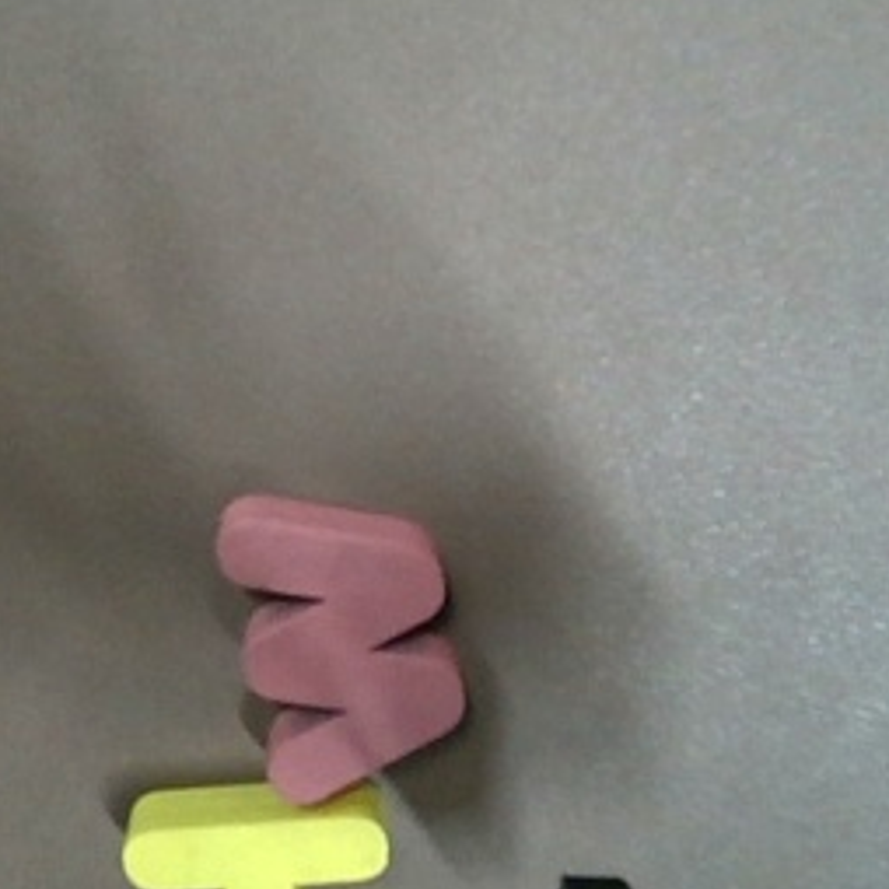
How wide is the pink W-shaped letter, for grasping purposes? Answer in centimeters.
2.2
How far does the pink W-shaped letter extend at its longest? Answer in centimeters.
3.1
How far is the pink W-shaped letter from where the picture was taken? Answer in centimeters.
14.8
